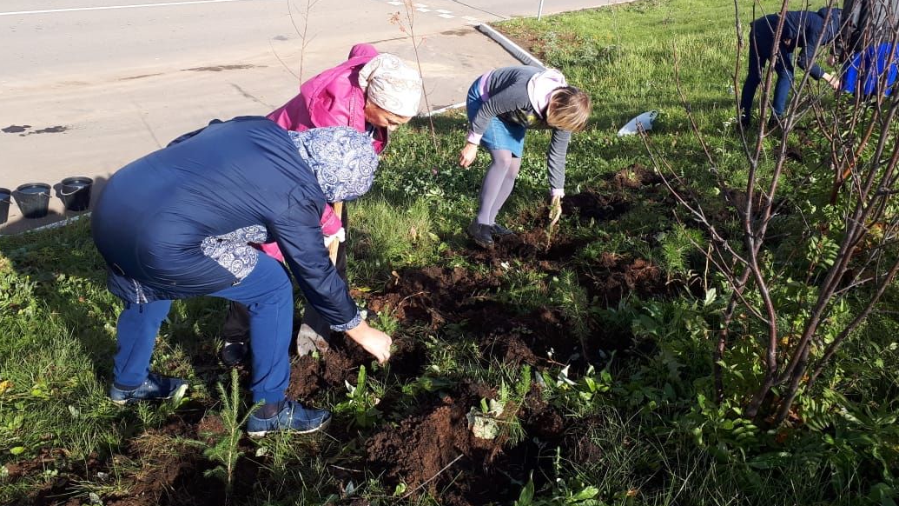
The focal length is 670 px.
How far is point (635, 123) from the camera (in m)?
6.363
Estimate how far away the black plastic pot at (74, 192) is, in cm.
485.5
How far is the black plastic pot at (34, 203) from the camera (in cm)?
469.5
